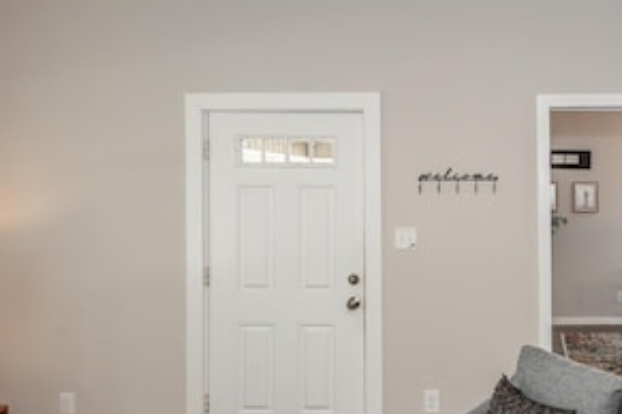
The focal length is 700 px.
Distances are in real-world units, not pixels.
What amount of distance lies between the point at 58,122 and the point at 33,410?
1573mm

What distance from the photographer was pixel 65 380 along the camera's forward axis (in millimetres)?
4103

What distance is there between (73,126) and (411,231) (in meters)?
1.90

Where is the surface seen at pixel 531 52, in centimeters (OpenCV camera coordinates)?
(117, -83, 361)

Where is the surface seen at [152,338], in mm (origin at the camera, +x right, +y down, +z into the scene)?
(-824, 718, 4001)

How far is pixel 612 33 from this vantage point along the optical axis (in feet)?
11.5

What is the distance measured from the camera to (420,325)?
370 cm

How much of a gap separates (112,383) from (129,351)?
0.20 meters

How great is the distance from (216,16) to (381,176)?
4.04 feet

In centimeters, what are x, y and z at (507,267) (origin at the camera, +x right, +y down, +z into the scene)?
(105, 33, 361)

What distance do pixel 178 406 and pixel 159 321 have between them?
478 millimetres

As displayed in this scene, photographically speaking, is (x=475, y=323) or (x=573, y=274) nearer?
(x=475, y=323)

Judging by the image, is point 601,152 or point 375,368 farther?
point 601,152

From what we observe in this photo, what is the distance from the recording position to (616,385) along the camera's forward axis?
209 centimetres

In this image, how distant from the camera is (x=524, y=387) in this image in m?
2.41

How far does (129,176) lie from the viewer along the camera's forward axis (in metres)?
4.04

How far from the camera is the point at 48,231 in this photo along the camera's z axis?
4.12m

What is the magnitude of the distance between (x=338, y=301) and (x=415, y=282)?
1.43 ft

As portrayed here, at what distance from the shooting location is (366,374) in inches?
148

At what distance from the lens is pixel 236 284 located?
13.0ft
